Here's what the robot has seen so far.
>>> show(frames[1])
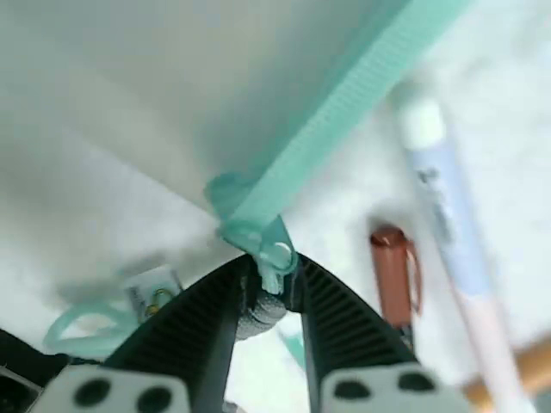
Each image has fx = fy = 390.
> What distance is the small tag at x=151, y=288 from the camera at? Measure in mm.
Around 167 mm
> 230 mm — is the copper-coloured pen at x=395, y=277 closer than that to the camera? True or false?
True
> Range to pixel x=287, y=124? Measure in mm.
Around 112 mm
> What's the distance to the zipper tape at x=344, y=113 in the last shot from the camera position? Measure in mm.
Around 104 mm
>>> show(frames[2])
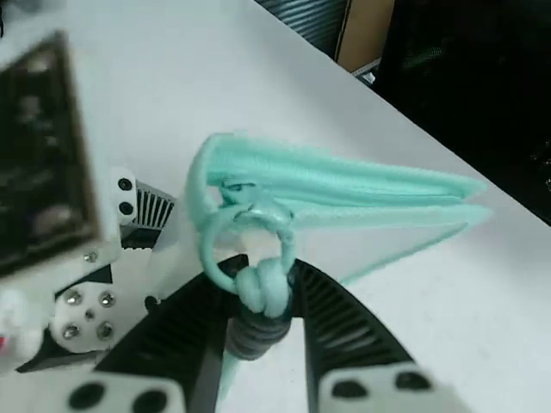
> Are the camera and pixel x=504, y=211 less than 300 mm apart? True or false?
False
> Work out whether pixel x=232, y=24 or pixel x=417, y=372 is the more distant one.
Pixel x=232, y=24
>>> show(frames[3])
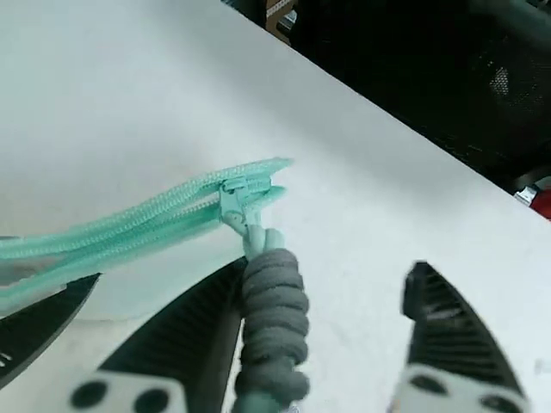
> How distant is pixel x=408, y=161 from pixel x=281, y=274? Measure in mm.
Around 429 mm
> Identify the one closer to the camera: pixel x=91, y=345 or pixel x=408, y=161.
Pixel x=91, y=345
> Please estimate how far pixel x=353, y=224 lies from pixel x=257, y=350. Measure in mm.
Around 355 mm
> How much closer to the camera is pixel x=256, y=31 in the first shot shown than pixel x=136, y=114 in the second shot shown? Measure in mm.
346 mm
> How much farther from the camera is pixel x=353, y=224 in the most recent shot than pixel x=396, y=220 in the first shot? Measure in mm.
315 mm
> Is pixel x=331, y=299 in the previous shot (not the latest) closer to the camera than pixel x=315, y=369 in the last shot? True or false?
True
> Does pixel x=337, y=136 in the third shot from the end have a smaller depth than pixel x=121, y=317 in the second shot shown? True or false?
True
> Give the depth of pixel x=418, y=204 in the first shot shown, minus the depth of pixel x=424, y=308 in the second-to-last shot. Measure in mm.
-233 mm
